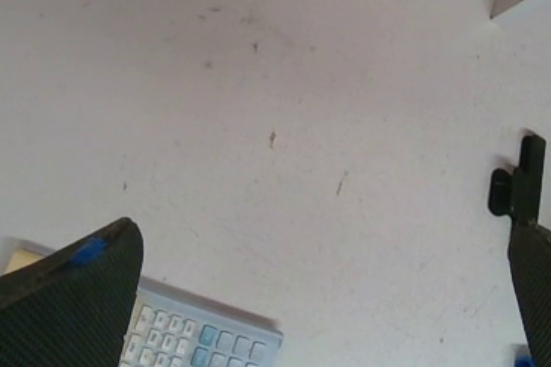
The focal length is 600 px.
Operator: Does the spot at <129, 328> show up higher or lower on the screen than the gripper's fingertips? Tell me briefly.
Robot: The spot at <129, 328> is lower in the photo.
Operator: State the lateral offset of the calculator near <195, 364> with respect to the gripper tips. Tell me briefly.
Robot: 77mm to the left, approximately.
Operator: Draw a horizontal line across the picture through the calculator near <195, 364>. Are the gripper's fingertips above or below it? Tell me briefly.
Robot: The gripper's fingertips appear above the calculator near <195, 364> in the picture.
